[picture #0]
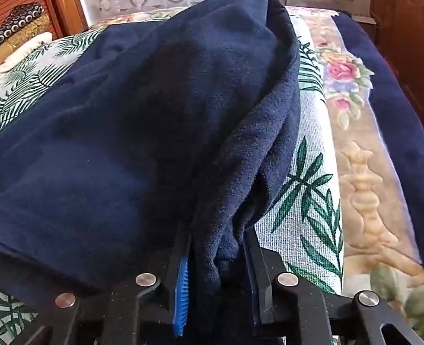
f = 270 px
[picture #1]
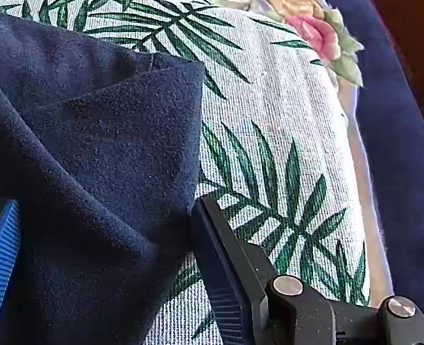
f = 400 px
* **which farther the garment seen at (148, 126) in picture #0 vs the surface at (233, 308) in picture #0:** The garment seen at (148, 126) in picture #0.
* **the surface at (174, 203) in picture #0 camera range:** 138 mm.
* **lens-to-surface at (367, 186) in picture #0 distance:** 365 mm.
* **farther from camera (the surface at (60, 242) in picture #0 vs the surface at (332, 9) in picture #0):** The surface at (332, 9) in picture #0.
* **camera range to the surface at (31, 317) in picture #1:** 103 mm.
